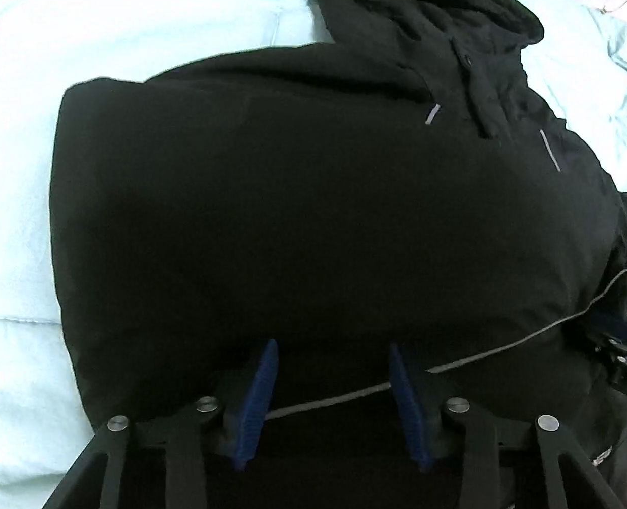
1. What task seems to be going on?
A gripper seems to be folding or handling a black garment.
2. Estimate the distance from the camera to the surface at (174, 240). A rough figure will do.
11 cm.
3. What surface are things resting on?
They are resting on a pale blue cloth surface, perhaps a bedspread.
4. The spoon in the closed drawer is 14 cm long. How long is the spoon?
14 cm
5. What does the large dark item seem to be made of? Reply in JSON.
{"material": "fabric"}
